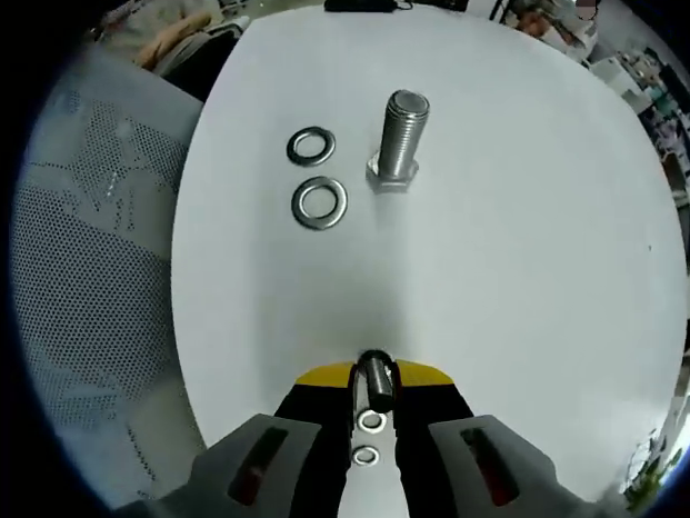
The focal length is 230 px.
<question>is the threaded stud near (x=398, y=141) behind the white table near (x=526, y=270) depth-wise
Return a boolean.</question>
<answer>false</answer>
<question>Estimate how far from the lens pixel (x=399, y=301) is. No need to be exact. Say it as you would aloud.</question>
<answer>fourteen centimetres</answer>
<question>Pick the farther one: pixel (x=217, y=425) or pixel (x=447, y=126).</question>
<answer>pixel (x=447, y=126)</answer>
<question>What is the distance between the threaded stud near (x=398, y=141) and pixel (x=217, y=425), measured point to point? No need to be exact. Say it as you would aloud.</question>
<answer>twenty-three centimetres</answer>
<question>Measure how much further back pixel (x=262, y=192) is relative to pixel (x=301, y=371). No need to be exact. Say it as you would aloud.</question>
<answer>two centimetres</answer>
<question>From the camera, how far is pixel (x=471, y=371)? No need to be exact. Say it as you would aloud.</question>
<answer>thirteen centimetres</answer>
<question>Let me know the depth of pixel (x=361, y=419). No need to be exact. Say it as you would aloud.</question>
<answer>thirteen centimetres</answer>
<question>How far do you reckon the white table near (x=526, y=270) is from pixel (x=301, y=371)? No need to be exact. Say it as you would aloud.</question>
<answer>seventeen centimetres</answer>
